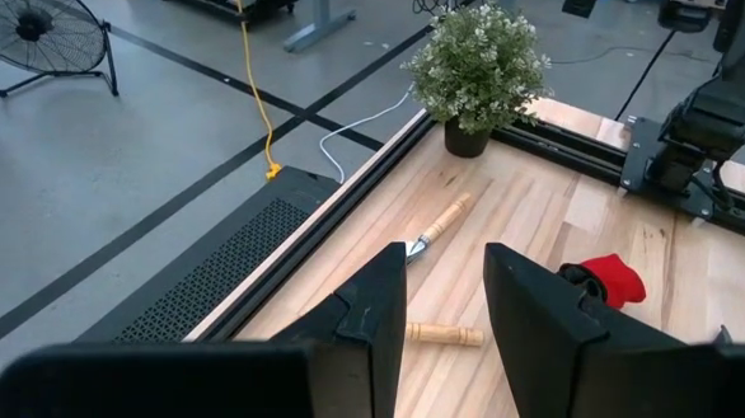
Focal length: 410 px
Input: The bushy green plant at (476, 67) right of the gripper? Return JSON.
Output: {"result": true}
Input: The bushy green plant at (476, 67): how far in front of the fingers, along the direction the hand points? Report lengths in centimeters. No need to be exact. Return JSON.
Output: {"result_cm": 44}
